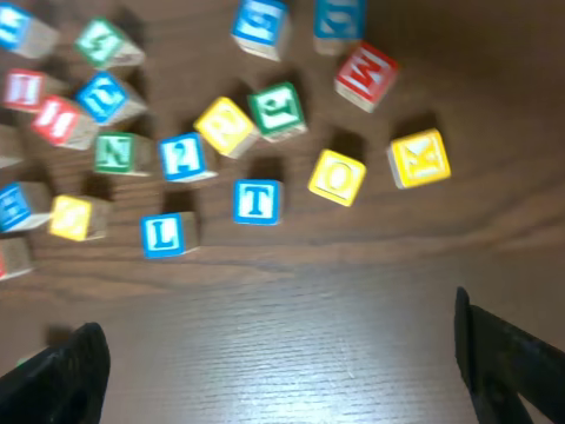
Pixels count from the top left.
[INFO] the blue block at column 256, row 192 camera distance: 0.264 metres
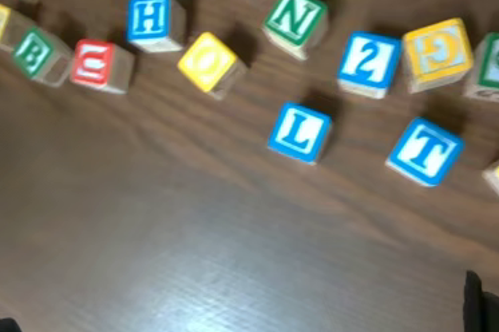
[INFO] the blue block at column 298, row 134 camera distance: 0.266 metres
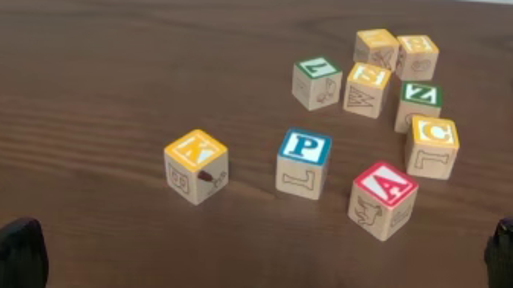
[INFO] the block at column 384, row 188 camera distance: 0.294 metres
